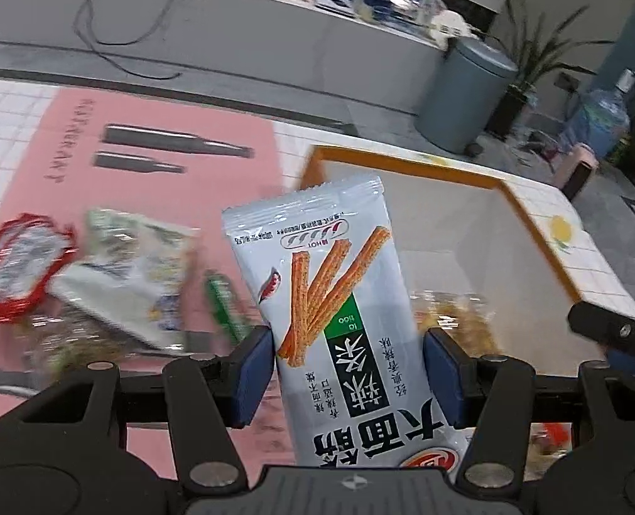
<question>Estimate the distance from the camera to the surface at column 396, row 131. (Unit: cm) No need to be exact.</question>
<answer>163 centimeters</answer>
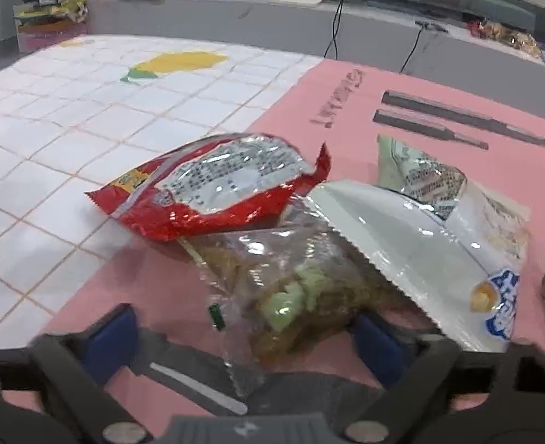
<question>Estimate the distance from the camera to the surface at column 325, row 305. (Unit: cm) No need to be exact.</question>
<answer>13 centimeters</answer>
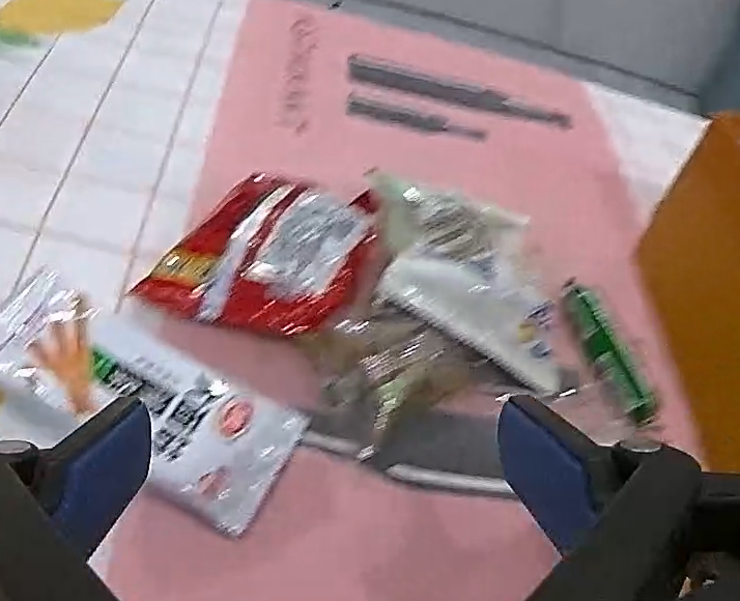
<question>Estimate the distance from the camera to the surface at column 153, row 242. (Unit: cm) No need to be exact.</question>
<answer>37 centimeters</answer>
